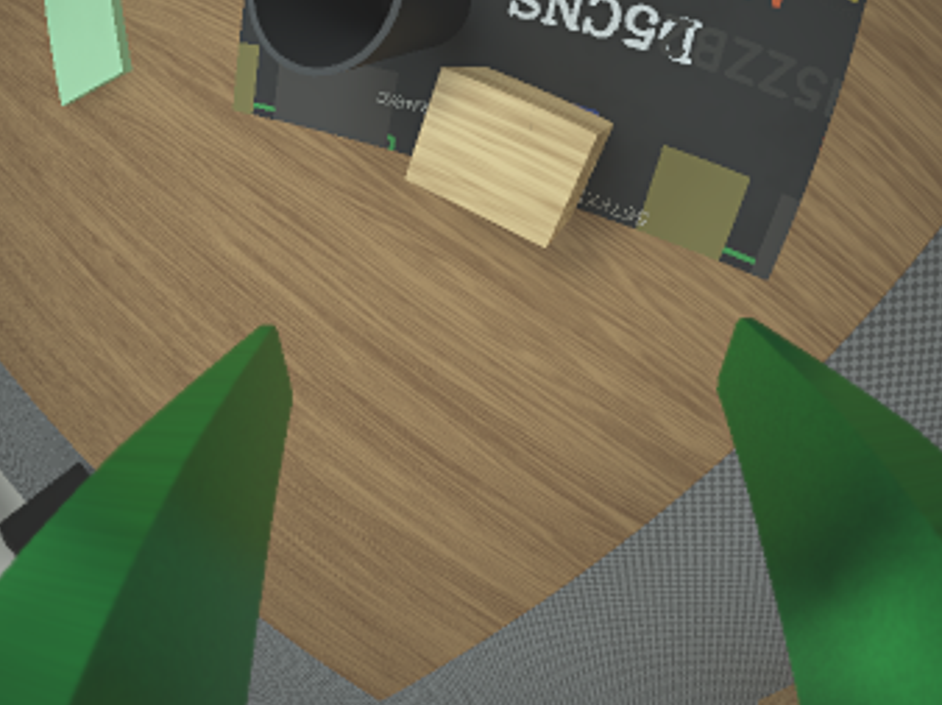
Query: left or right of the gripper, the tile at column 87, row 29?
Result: left
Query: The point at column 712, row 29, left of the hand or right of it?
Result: right
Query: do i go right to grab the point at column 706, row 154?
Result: yep
